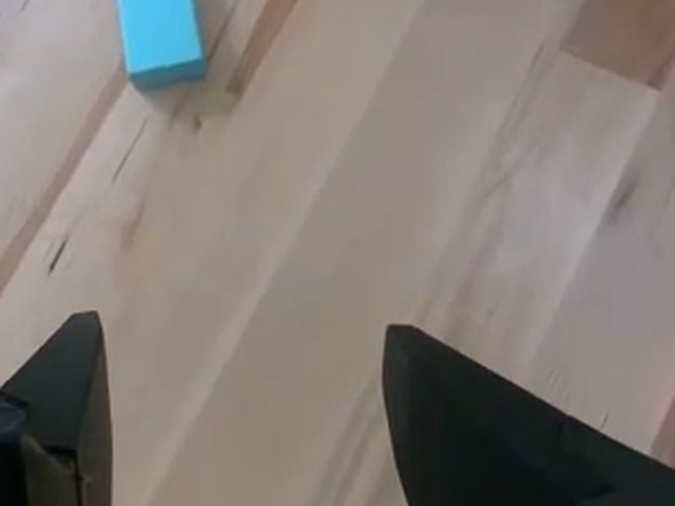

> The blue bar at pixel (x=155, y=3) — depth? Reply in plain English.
About 10.0 inches.
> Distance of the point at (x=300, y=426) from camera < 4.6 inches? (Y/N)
N
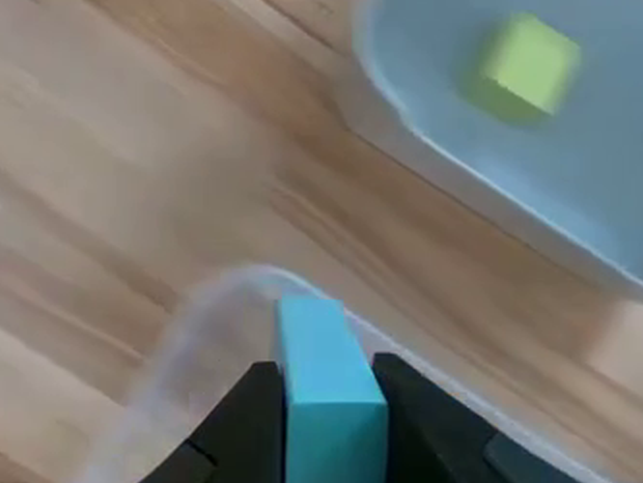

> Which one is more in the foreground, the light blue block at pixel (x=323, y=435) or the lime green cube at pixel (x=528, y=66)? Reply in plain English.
The light blue block is the nearer one.
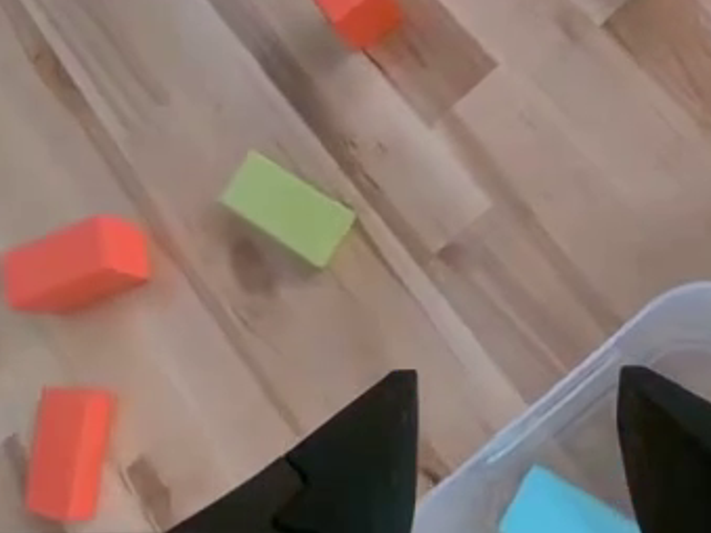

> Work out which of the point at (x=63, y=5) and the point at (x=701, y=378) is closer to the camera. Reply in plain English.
The point at (x=701, y=378).
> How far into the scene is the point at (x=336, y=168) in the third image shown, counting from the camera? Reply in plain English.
Close to 13.3 inches.
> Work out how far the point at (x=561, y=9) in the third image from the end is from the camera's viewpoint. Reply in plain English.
10.5 inches from the camera.
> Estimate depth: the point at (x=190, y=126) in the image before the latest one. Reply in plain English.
Approximately 10.5 inches.
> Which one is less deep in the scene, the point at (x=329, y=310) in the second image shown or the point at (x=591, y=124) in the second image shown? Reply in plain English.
That would be the point at (x=329, y=310) in the second image shown.
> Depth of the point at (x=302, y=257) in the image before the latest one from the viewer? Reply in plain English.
Its depth is about 10.9 inches.
